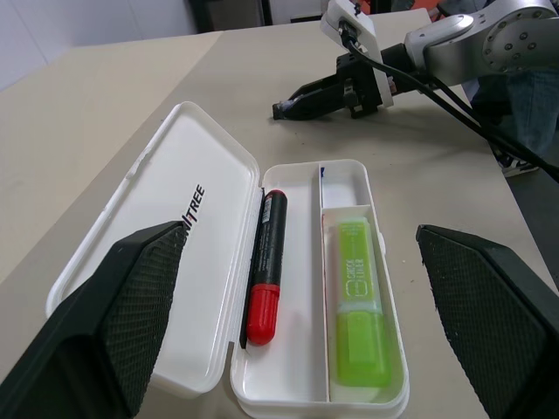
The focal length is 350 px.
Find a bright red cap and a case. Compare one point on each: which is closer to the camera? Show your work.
Bright red cap: at (265, 296), depth ≈ 19.9 cm
Case: at (193, 174), depth ≈ 23.3 cm
Comparison: 19.9 < 23.3
Answer: bright red cap
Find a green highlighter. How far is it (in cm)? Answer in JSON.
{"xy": [362, 355], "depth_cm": 16.6}
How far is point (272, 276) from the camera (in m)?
0.211
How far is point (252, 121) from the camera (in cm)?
40.3
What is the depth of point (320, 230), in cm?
25.2
